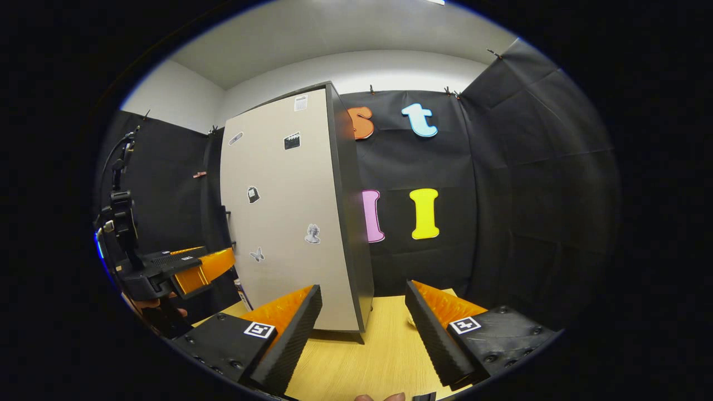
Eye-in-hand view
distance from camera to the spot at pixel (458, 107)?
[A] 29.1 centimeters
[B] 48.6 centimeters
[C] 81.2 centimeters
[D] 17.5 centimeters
C
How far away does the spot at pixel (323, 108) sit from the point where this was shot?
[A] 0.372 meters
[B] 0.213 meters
A
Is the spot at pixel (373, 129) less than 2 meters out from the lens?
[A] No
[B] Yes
B
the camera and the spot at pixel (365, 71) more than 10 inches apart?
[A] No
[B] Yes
B
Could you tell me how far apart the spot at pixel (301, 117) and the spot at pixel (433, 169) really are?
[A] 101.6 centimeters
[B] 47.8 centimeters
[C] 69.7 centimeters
C
